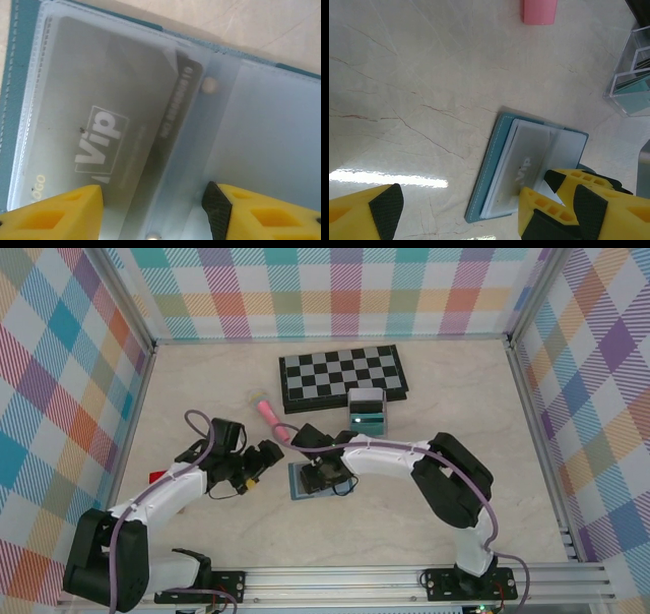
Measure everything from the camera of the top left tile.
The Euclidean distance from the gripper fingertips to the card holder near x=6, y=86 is 8 centimetres.
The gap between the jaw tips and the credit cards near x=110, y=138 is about 3 centimetres.
